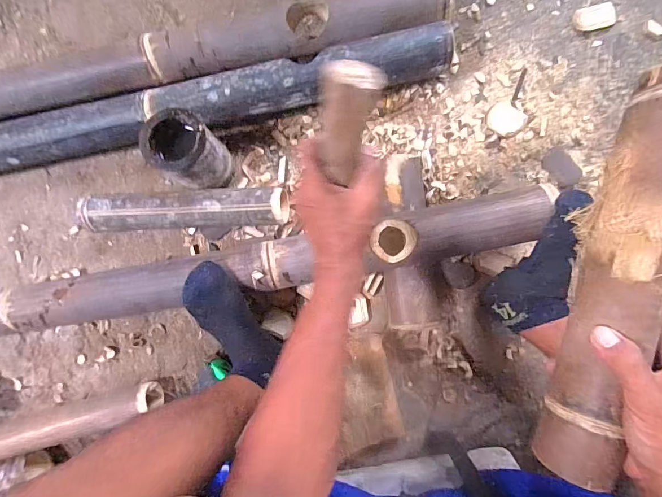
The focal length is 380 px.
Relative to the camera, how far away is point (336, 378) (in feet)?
1.141

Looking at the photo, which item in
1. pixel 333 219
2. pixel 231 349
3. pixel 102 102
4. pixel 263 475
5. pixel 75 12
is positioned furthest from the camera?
pixel 75 12

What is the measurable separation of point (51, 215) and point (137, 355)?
0.305 meters

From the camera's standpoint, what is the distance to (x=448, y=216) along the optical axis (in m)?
0.536

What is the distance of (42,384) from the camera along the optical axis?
686mm

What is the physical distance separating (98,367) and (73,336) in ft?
0.235

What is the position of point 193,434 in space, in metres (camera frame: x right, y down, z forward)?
(-0.140, 0.190, 0.385)

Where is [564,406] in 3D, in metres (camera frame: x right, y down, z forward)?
(0.198, 0.134, 0.320)

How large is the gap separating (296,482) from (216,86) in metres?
0.556

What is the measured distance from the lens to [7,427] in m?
0.683

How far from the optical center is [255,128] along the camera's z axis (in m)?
0.670

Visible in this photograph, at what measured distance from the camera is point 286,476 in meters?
0.305

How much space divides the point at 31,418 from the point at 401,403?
0.640 metres

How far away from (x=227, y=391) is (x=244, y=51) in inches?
20.60

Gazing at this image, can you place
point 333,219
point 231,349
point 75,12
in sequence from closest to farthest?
1. point 333,219
2. point 231,349
3. point 75,12

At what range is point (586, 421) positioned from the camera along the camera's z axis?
1.004ft

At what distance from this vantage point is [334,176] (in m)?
0.363

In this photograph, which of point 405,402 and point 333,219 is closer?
point 333,219

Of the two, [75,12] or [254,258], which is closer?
[254,258]

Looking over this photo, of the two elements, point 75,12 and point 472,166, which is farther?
point 75,12

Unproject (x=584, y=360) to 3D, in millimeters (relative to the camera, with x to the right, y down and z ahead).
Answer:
(212, 94, 315)

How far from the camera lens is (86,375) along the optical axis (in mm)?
682

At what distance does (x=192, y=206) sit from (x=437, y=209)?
0.383 metres
